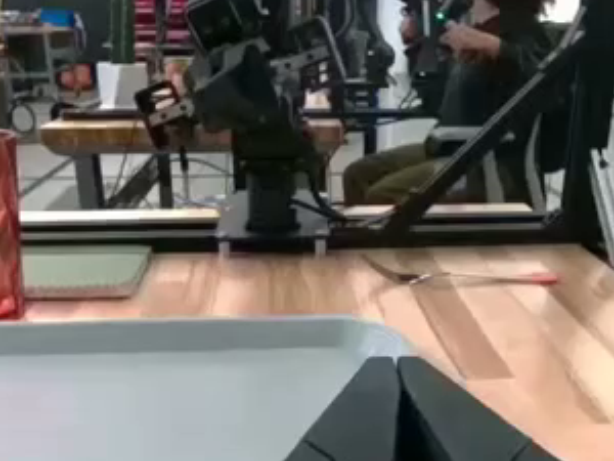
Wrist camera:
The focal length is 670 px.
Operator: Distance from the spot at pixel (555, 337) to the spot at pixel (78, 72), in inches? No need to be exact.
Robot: 190 inches.
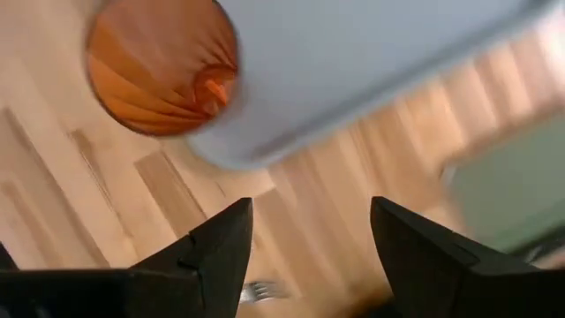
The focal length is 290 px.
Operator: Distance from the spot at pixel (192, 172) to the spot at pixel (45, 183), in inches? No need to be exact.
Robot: 7 inches.
